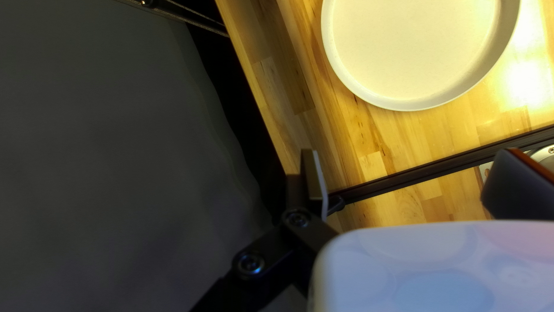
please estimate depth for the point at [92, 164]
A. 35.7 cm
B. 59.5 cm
A.
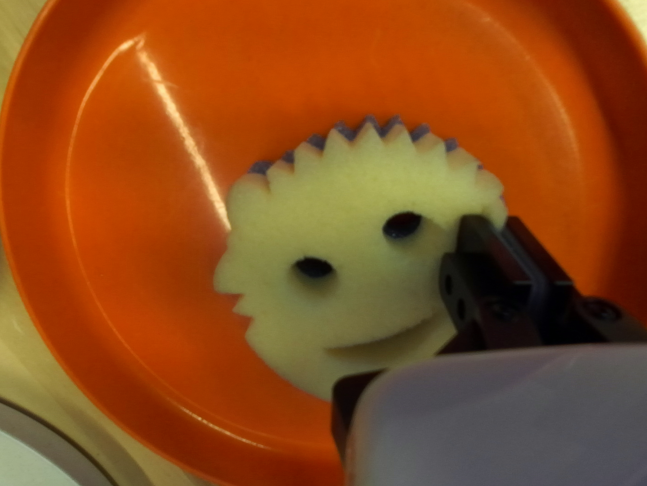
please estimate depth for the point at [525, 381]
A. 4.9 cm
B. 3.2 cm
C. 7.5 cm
C.
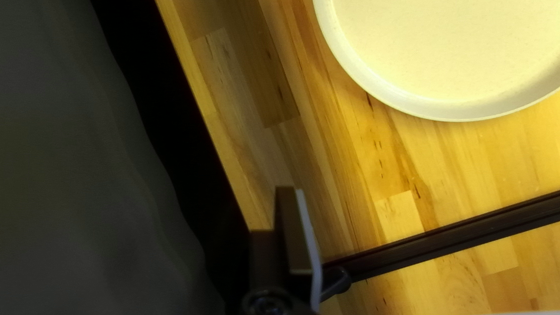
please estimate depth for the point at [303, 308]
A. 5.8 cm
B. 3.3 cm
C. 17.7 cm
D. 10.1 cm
D.
